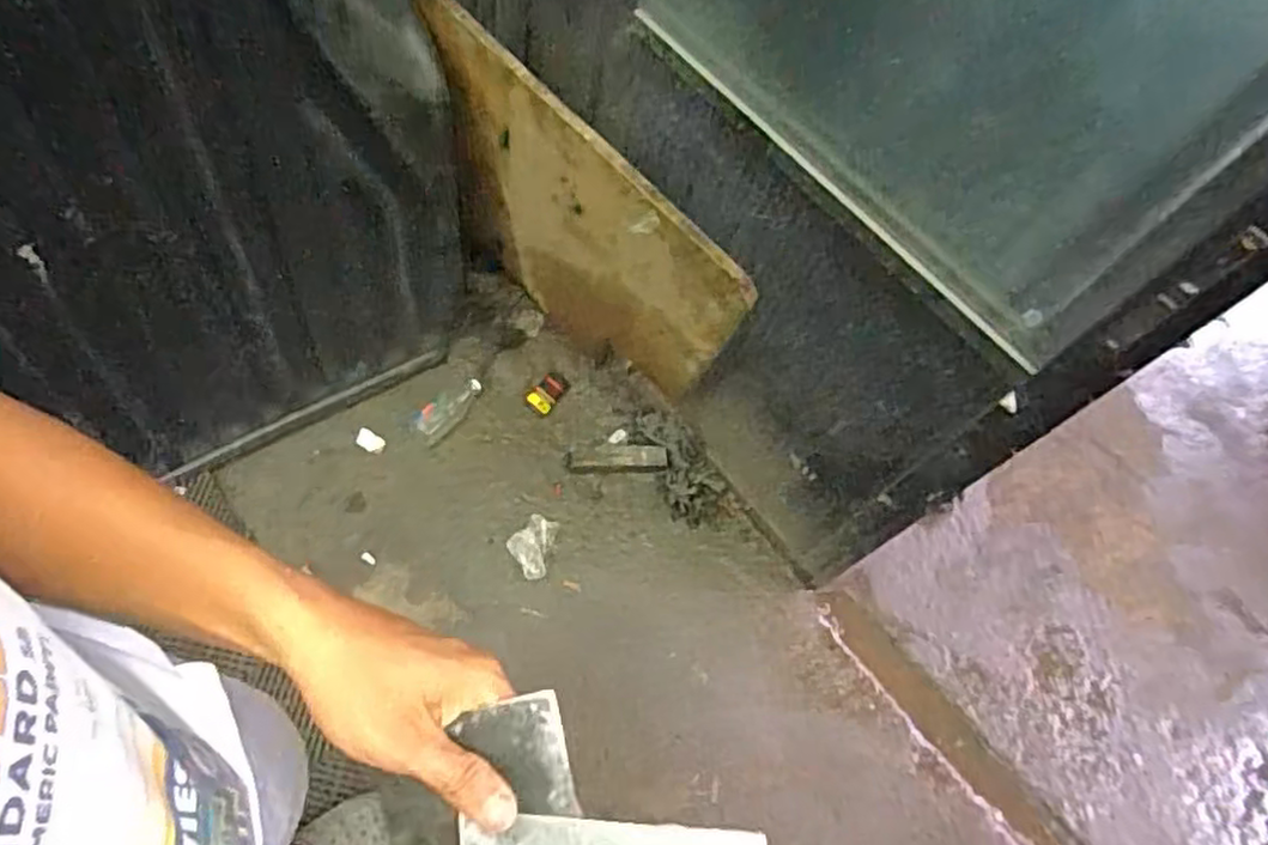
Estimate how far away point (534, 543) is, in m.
1.60
